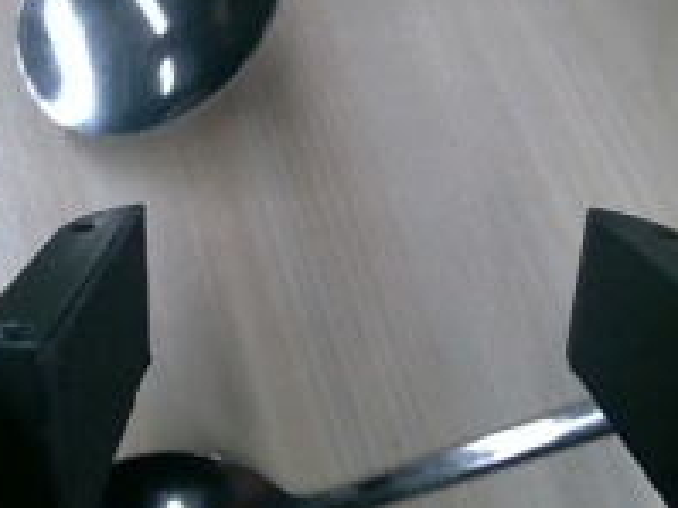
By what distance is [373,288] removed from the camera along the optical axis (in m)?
0.149

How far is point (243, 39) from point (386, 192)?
1.74 inches

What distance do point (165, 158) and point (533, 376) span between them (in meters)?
0.086

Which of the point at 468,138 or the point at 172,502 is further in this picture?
the point at 468,138

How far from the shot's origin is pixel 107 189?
141 mm

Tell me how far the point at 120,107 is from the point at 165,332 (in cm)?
4.3

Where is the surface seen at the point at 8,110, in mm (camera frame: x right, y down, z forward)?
(-65, -28, 139)

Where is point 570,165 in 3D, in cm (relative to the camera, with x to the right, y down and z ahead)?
(5.0, -1.9, 16.4)

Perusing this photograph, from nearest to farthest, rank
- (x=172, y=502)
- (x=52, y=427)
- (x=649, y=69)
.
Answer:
1. (x=52, y=427)
2. (x=172, y=502)
3. (x=649, y=69)

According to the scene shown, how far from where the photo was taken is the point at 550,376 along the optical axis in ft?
0.507

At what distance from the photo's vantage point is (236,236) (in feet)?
0.475

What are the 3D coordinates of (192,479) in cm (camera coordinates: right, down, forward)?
(-2.5, 3.8, 12.7)

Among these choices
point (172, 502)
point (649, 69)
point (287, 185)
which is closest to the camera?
point (172, 502)

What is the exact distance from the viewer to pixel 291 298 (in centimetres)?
14.5

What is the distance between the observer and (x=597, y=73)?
6.68 inches

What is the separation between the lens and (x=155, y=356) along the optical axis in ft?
0.451

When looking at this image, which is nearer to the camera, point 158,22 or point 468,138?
point 158,22

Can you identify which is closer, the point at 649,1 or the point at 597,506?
the point at 597,506

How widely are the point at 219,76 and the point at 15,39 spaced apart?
0.046 meters

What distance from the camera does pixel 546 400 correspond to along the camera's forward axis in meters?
0.153

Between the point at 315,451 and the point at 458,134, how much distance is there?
0.235ft

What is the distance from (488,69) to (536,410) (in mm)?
73

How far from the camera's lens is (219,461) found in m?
0.134
